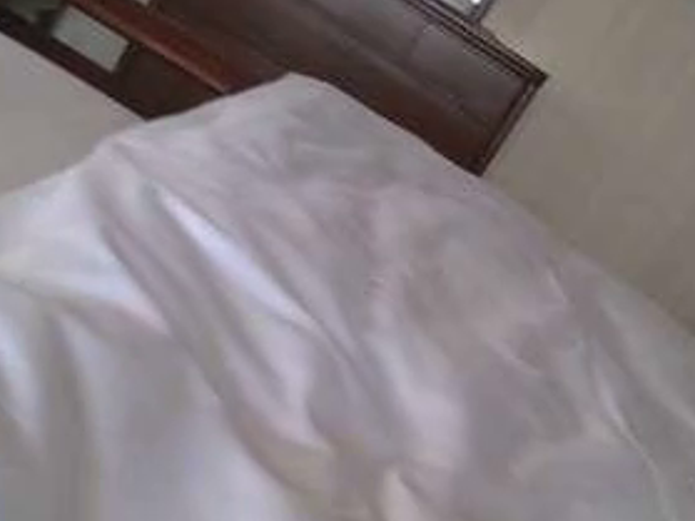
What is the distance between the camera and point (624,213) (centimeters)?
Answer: It's about 361.8 cm away.
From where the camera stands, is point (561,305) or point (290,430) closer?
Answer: Looks like point (290,430).
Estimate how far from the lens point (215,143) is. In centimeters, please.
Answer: Roughly 86.9 cm from the viewpoint.
